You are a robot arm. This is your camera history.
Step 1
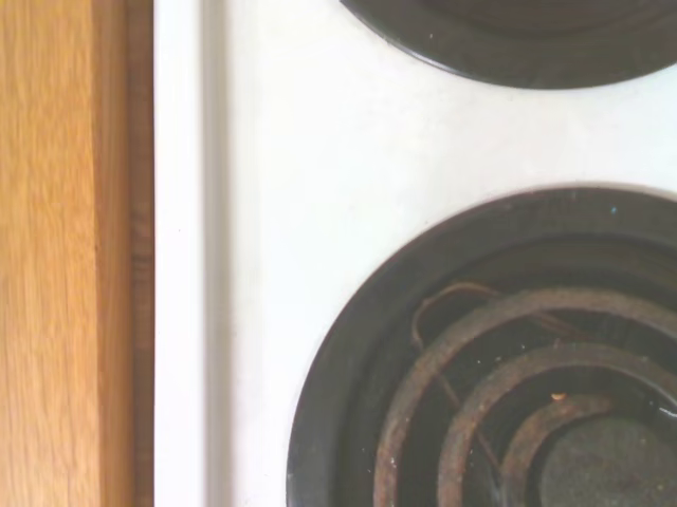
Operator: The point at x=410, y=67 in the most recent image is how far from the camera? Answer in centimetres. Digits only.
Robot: 22.7
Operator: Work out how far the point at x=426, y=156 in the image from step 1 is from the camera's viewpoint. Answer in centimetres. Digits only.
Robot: 22.6
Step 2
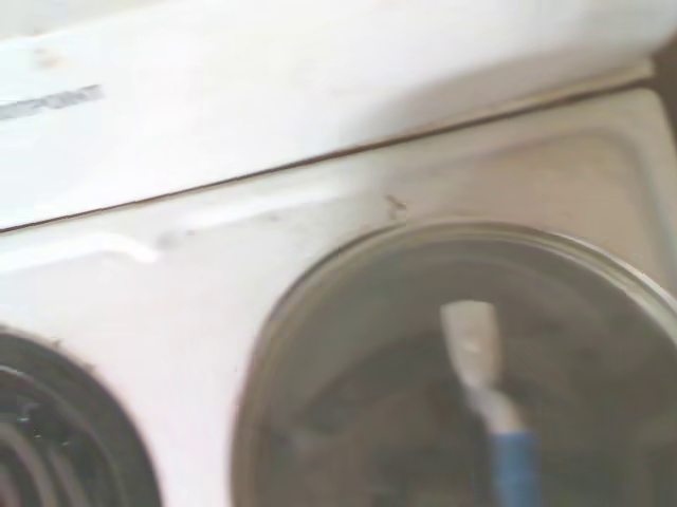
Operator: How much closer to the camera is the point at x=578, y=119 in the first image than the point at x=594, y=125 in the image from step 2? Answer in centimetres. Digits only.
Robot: 8.9
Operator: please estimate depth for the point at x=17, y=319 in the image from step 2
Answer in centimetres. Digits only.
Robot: 33.7
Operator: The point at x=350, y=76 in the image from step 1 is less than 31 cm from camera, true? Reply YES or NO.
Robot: YES.
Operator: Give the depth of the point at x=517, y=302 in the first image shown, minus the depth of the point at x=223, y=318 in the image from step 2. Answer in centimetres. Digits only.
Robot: -11.0
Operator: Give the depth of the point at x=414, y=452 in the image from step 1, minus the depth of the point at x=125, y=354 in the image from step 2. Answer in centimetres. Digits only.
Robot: -11.2
